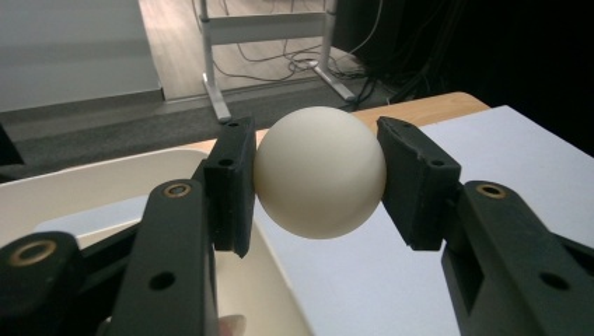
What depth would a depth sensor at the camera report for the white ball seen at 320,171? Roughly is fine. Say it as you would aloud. Ten centimetres
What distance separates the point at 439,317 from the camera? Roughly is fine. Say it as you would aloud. Twenty-nine centimetres
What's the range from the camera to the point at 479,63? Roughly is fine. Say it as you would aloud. One hundred forty-one centimetres
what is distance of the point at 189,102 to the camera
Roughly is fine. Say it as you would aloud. One hundred seventy-nine centimetres
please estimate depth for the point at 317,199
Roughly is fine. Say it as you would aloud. Ten centimetres
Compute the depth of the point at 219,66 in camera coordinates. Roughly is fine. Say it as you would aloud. Two hundred sixteen centimetres
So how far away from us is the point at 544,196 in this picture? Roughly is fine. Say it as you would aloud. Forty-four centimetres
